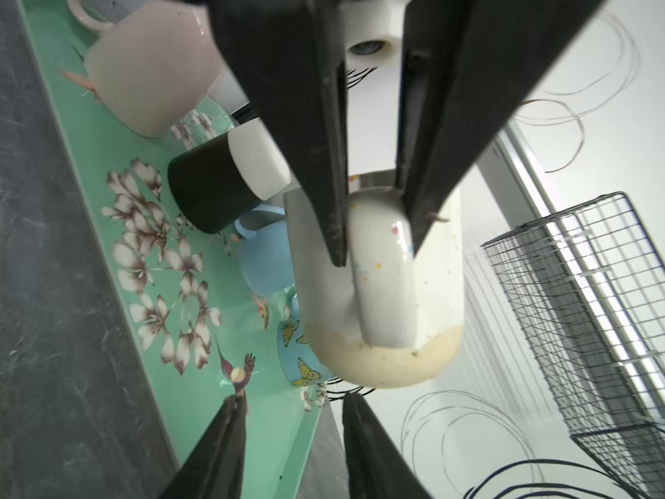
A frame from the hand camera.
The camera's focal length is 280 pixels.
vertical error from the tool axis to the mug near (152,61), wrist view	112 mm up
sideways alignment to the mug near (152,61)	109 mm to the left
wrist frame vert delta from the gripper axis to the green tray near (102,146)	56 mm up
the green tray near (102,146) left or right of hand	left
